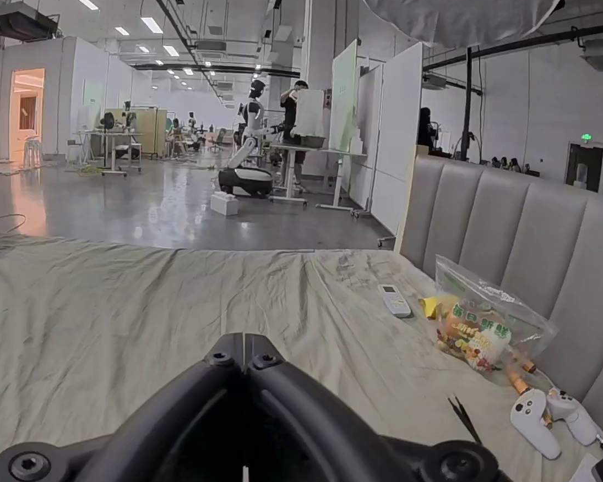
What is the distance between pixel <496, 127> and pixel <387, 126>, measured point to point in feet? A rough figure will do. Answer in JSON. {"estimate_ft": 18}
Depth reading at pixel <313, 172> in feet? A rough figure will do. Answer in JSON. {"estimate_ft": 18}
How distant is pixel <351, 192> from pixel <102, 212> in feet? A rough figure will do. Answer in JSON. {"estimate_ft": 10}
